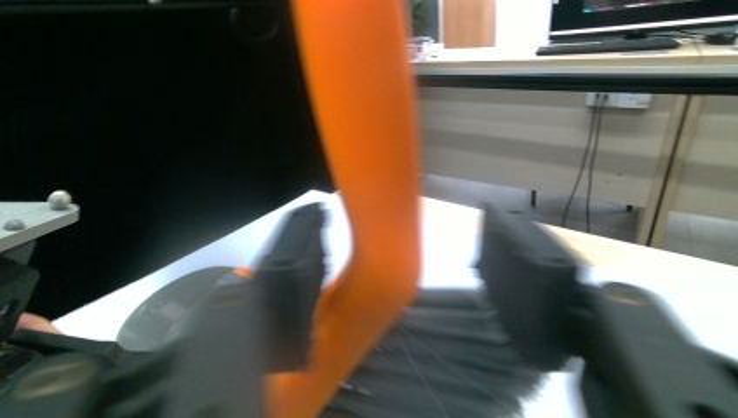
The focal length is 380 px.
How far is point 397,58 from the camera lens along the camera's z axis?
0.085 meters

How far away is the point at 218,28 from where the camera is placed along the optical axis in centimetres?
121.1

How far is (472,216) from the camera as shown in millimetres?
518

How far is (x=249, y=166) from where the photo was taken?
1.374 metres

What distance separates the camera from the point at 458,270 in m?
0.390

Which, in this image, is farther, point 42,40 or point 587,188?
point 587,188

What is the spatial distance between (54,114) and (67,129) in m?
0.042

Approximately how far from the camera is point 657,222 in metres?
1.265

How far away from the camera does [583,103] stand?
4.025 ft

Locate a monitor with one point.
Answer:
[639,14]

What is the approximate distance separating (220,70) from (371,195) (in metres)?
1.324

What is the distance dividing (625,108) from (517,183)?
0.419 metres

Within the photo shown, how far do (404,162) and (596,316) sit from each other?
4.8cm

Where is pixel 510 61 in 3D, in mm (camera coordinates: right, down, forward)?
(424, -435, 1121)

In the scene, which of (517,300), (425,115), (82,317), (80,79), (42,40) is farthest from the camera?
(425,115)

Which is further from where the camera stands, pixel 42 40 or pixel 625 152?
pixel 625 152

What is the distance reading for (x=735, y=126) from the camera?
1.060m

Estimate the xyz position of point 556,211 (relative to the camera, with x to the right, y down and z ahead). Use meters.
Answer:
(0.810, 0.016, 1.627)
